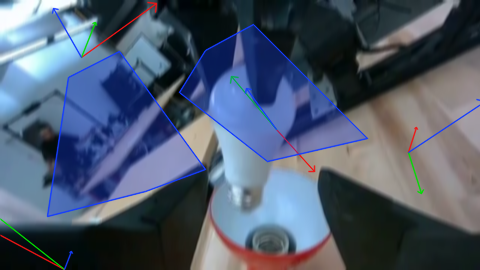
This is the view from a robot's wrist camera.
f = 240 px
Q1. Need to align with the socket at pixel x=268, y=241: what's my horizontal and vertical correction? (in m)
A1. 0.020 metres to the right, 0.154 metres down

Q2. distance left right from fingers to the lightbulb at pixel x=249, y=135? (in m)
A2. 0.005 metres to the left

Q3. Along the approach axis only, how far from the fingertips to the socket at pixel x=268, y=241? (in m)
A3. 0.126 metres

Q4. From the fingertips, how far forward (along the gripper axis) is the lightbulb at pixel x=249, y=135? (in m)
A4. 0.057 metres

